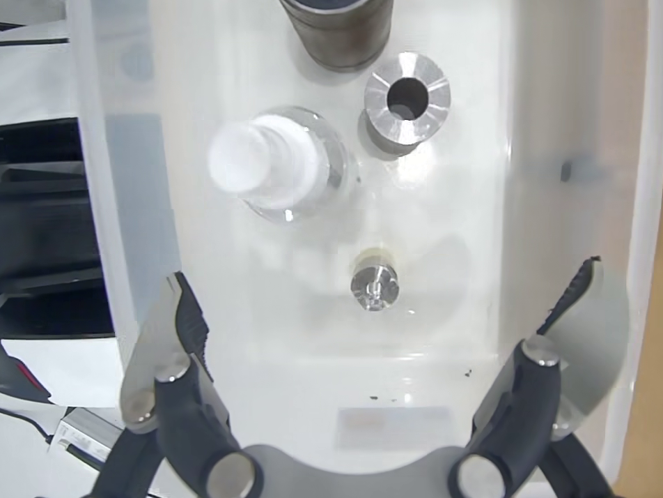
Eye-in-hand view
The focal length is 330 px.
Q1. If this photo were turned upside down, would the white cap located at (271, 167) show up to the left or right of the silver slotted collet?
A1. Right.

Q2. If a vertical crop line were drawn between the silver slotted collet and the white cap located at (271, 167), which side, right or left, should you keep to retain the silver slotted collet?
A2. Right.

